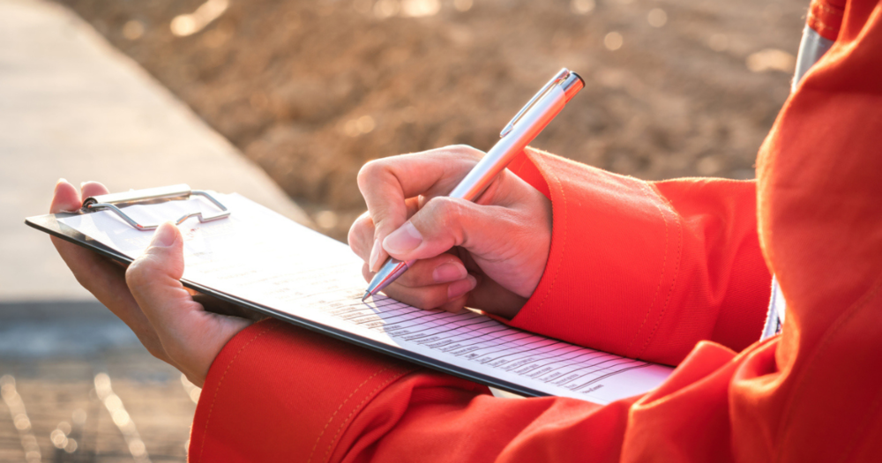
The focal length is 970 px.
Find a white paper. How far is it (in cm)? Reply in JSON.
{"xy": [339, 291], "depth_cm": 43.4}
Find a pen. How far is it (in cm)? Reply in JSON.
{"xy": [499, 156], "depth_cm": 44.1}
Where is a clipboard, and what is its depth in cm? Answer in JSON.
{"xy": [245, 303], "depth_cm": 38.1}
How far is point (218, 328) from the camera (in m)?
0.387
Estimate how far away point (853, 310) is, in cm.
28.0
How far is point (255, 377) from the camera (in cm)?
36.4
